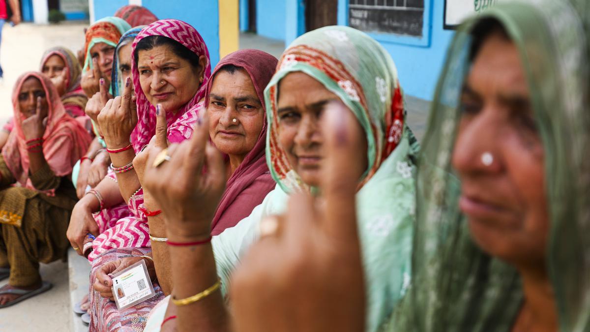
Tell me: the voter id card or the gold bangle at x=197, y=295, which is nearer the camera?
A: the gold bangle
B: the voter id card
A: the gold bangle
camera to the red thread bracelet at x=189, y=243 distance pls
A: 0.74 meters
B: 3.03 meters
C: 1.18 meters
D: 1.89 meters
C: 1.18 meters
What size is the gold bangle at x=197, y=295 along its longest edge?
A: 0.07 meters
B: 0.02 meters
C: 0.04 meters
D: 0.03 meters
A: 0.07 meters
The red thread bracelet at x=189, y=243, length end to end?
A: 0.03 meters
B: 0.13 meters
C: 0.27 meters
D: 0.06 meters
D: 0.06 meters
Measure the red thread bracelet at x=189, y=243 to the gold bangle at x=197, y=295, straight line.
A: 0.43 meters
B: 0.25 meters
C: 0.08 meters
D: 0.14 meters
C: 0.08 meters
